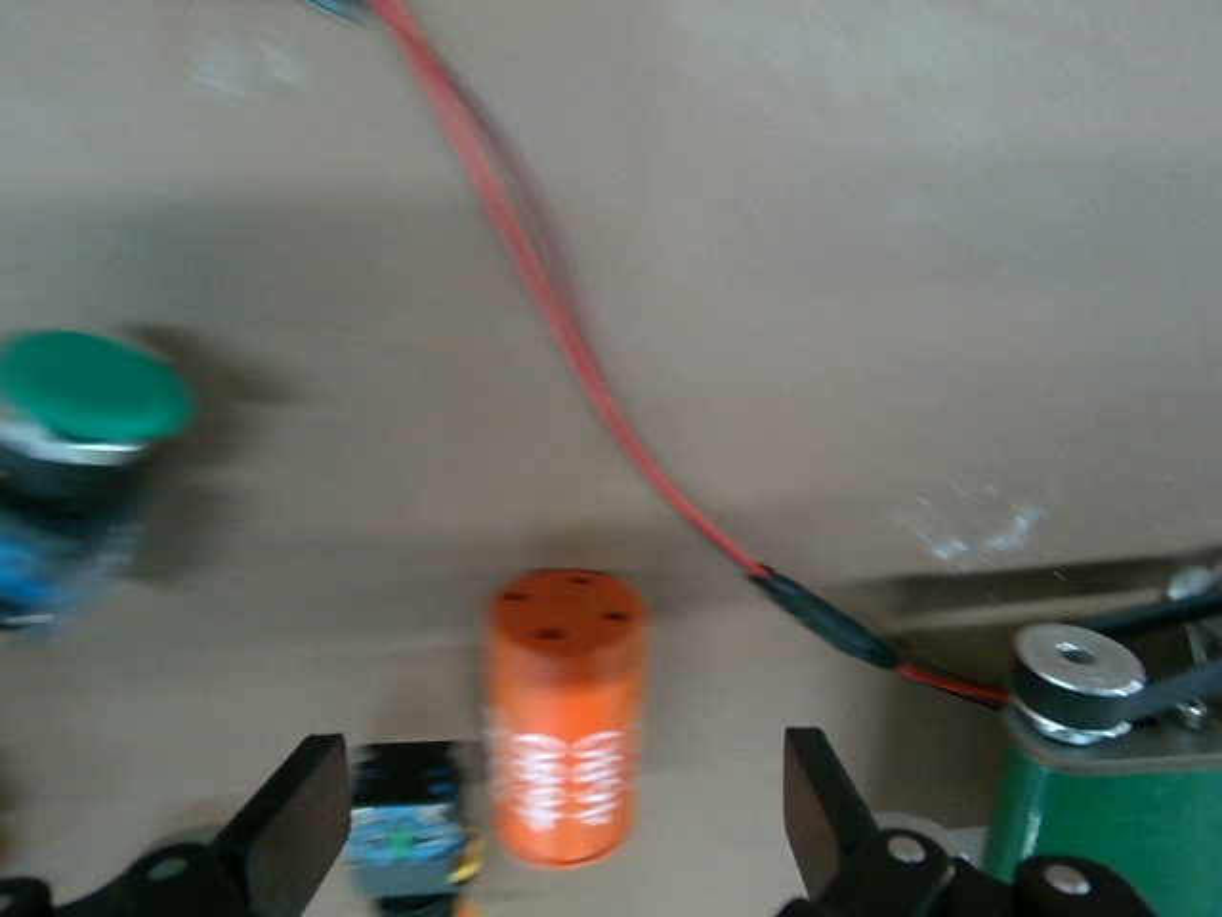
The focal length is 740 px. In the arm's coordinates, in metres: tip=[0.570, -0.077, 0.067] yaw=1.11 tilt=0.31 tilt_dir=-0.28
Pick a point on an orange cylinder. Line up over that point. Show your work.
Orange cylinder: at (566, 629)
Going straight down, the gripper lands at: (570, 631)
Gap right in the image: about -0.002 m
Gap up in the image: about -0.001 m
Image right, in the arm's axes = (cos(yaw), sin(yaw)) = (cos(1.11), sin(1.11)) = (0.445, 0.896)
Image up, in the arm's axes = (-sin(yaw), cos(yaw)) = (-0.896, 0.445)
Move = gap right * image right + gap up * image up = -0.002 * (0.445, 0.896) + (-0.001) * (-0.896, 0.445) = (0.000, -0.002) m
Target = tip + move = (0.570, -0.077) + (0.000, -0.002) = (0.570, -0.079) m
Distance to move = sqrt(0.000^2 + (-0.002)^2) = 0.002 m
Lined up to begin with (within 0.02 m)? 0.002 < 0.02, so yes
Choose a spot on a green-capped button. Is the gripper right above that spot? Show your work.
Green-capped button: at (86, 386)
Going straight down, the gripper lands at: (570, 631)
Gap right in the image: about -0.114 m
Gap up in the image: about 0.073 m
Image right, in the arm's axes = (cos(yaw), sin(yaw)) = (cos(1.11), sin(1.11)) = (0.445, 0.896)
Image up, in the arm's axes = (-sin(yaw), cos(yaw)) = (-0.896, 0.445)
Move = gap right * image right + gap up * image up = -0.114 * (0.445, 0.896) + 0.073 * (-0.896, 0.445) = (-0.116, -0.070) m
Target = tip + move = (0.570, -0.077) + (-0.116, -0.070) = (0.454, -0.147) m
Distance to move = sqrt((-0.116)^2 + (-0.070)^2) = 0.135 m
Lined up (within 0.02 m)? 0.135 >= 0.02, so no
